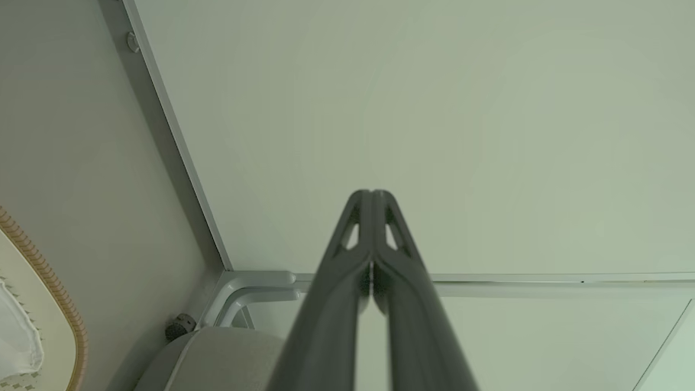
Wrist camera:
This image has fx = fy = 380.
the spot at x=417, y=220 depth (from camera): 0.81 m
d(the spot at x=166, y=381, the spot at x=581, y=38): 0.91 m
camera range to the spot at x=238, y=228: 0.87 m
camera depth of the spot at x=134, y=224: 0.72 m
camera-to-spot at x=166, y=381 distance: 0.68 m
